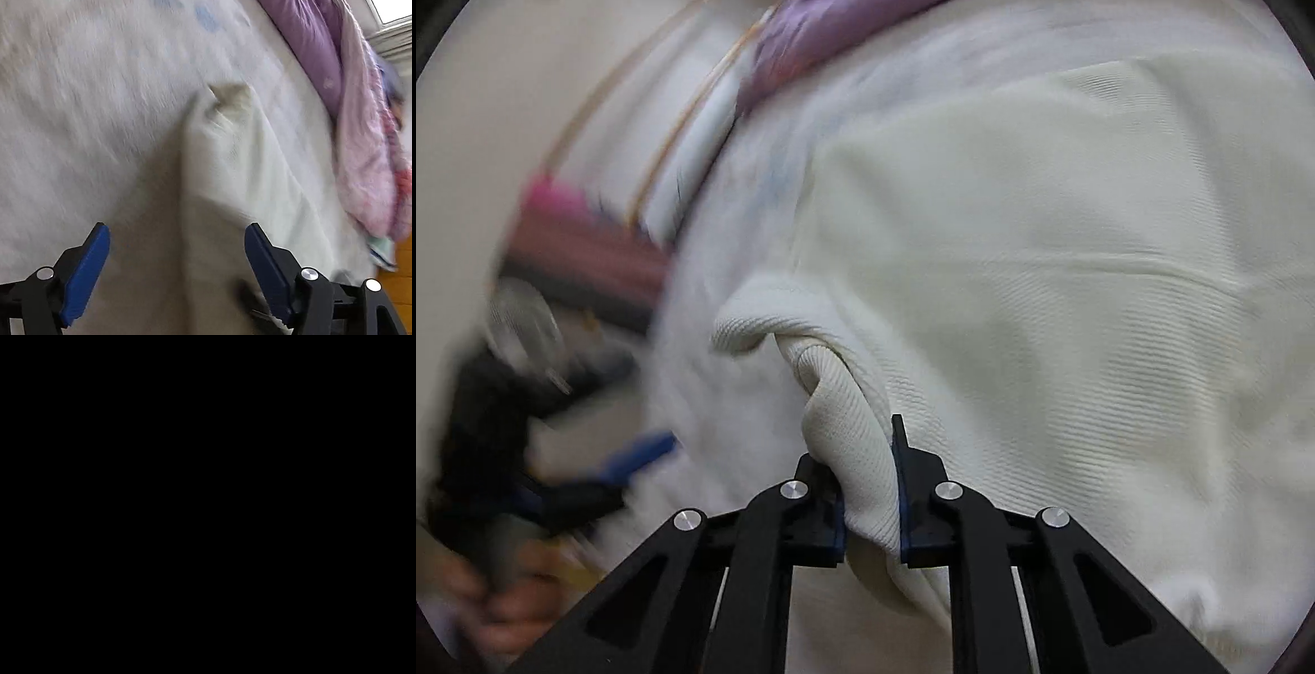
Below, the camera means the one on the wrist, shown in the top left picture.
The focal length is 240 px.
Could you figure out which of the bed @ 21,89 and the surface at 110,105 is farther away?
the surface at 110,105
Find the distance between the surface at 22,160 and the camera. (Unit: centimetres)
approximately 15.6 cm
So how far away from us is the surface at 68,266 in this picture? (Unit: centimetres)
approximately 7.2 cm
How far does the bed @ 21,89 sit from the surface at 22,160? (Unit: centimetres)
approximately 6.4 cm
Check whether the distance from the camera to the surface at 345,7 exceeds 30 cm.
yes
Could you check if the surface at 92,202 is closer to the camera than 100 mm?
no
